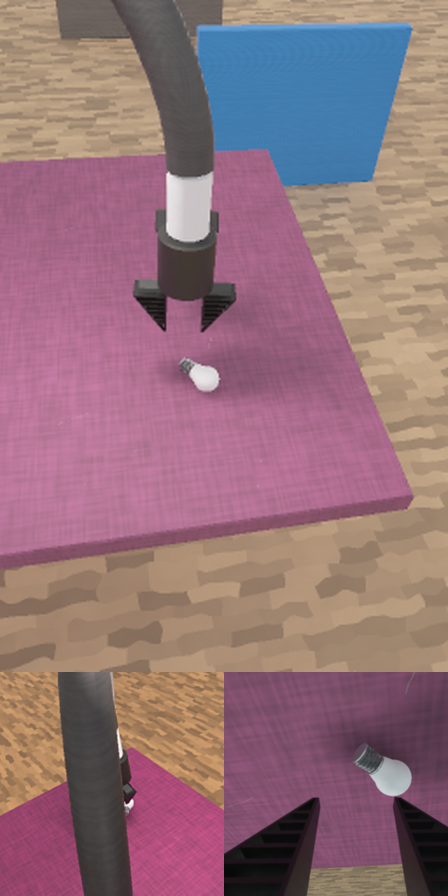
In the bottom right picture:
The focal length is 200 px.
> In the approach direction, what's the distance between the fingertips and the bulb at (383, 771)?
Approx. 0.044m
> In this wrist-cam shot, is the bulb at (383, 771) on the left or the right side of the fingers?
Right
